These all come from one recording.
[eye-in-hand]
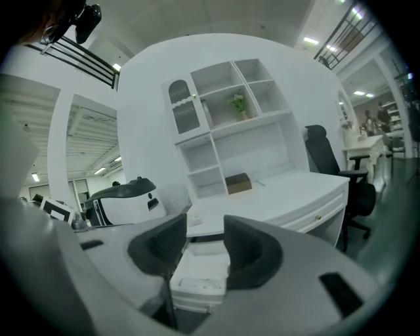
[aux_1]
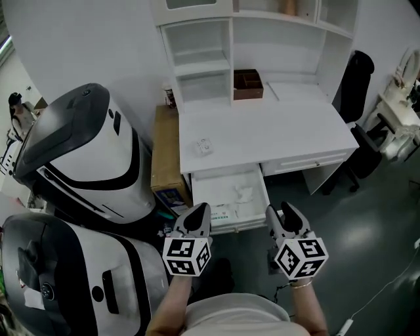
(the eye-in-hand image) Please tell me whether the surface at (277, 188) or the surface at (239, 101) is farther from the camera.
That's the surface at (239, 101).
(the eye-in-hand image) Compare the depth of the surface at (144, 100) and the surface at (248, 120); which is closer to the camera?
The surface at (248, 120), it seems.
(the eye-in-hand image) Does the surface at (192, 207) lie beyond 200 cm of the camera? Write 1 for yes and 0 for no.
0
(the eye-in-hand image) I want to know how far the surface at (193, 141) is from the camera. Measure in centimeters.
The surface at (193, 141) sits about 72.7 cm away.
